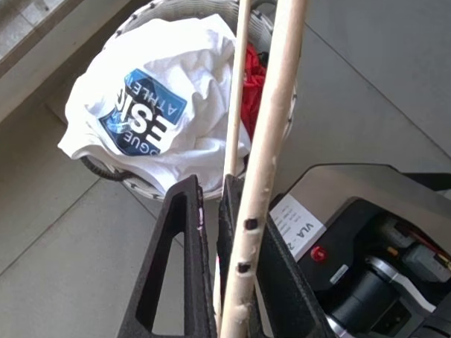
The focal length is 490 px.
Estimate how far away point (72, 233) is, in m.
1.168
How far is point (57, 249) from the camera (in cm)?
116.6
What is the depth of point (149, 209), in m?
1.160
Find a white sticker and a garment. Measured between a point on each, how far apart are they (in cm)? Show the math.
White sticker: at (301, 227), depth ≈ 89.8 cm
Garment: at (148, 103), depth ≈ 76.0 cm
Offset in the image plane ≈ 34.0 cm
Depth offset = 89.8 - 76.0 = 13.8 cm
Distance = √(offset in the image plane² + depth offset²) = √(34.0² + 13.8²) = 36.7 cm
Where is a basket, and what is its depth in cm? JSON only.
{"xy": [198, 4], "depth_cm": 86.0}
